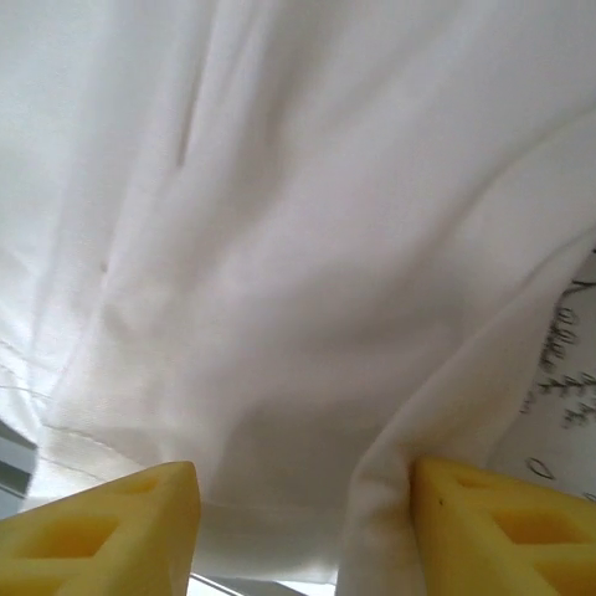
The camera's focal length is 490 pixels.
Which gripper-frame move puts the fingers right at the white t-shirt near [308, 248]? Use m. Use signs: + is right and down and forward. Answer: [+0.001, -0.041, +0.018]
